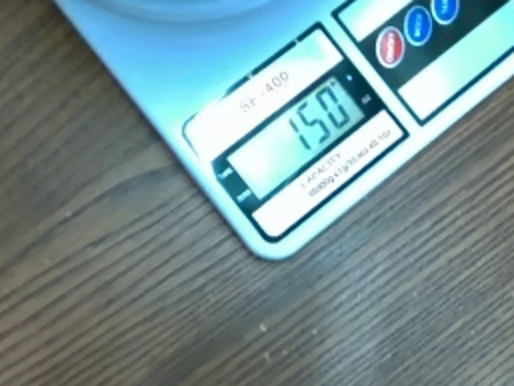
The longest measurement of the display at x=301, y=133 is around 0.05 m.
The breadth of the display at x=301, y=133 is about 0.02 m.
